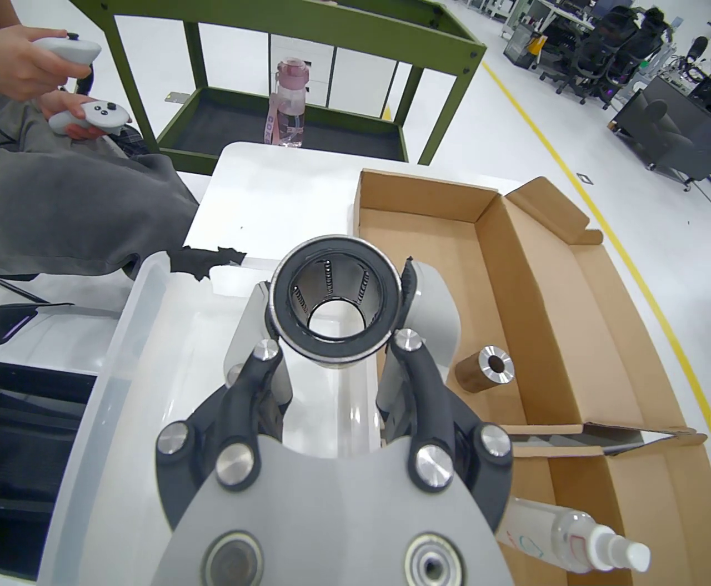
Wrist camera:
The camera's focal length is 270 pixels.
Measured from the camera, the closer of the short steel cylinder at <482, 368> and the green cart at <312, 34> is the short steel cylinder.
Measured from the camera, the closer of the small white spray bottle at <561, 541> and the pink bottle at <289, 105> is the small white spray bottle.
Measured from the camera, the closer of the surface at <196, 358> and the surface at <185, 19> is the surface at <196, 358>.
